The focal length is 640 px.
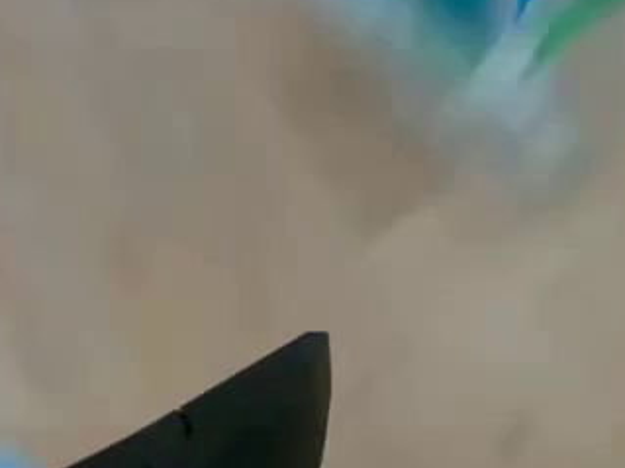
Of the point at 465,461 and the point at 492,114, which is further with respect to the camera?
the point at 492,114

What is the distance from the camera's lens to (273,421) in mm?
79

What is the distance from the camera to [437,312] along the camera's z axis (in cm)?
24.0

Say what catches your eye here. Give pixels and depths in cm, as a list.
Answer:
- cup [480,28]: 26.7 cm

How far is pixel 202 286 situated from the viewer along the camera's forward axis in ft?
0.888

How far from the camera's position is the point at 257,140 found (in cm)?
28.3

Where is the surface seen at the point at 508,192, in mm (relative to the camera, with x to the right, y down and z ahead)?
(78, -16, 244)

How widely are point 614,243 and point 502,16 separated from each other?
0.110 meters

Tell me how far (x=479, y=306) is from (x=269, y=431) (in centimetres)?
17.2

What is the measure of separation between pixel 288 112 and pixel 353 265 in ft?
0.247

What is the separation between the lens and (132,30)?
318mm

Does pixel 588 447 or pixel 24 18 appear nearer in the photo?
pixel 588 447

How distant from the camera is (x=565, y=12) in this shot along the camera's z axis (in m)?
0.258

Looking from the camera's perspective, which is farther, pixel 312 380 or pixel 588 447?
pixel 588 447

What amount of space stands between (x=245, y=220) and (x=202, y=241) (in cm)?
2.0

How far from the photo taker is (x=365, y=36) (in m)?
0.282

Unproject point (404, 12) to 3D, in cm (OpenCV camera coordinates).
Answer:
(4.1, -9.8, 28.0)

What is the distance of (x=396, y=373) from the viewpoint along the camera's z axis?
0.238m
